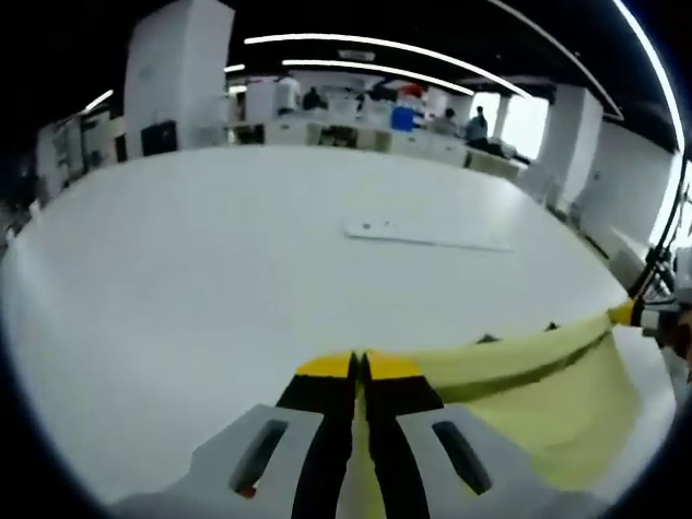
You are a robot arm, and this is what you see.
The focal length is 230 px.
Input: how much farther is the white table near (217, 260) compared to point (192, 332)
(Unit: m) Just the number.
Output: 0.077
Input: How far back from the lens is point (349, 317)? (Unit: m) Just the number.
Output: 0.196
Input: Tell me the distance between the camera and the yellow garment near (534, 380). (Unit: m) Just the number.
Output: 0.129
Input: Work out how far point (495, 295) is from the camera's viewpoint. (Unit: m) Just the number.
Output: 0.231
